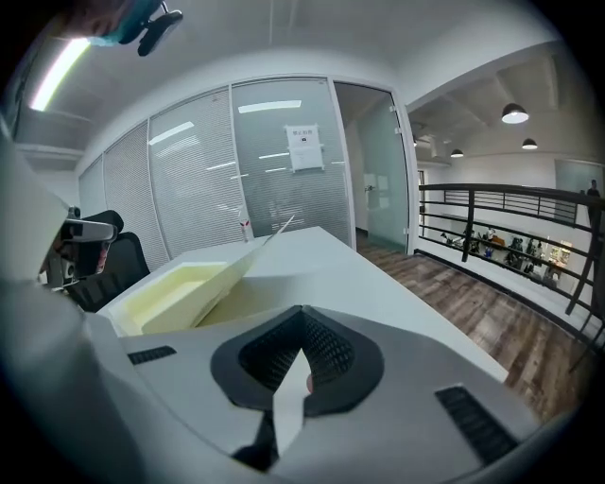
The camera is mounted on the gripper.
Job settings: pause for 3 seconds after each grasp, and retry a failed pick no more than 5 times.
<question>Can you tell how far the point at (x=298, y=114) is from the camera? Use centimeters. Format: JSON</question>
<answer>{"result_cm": 116.9}</answer>
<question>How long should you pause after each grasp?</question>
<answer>3 seconds</answer>
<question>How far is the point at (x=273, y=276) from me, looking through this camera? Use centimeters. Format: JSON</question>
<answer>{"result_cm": 40.4}</answer>
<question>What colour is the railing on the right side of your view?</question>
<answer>Black</answer>
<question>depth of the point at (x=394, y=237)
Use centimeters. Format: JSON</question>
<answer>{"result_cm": 198.8}</answer>
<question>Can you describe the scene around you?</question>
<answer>I'm looking across a table in an indoor office space, with a shallow open container on it and an office chair to the left. Behind the table are glass partitions with blinds and a paper notice, next to a glass door. To the right, a wood-look floor runs up to a railing that overlooks another area with hanging lamps.</answer>
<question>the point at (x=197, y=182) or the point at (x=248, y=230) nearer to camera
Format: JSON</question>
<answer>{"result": "point at (x=248, y=230)"}</answer>
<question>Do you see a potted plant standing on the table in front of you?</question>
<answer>No, there is no potted plant on the table.</answer>
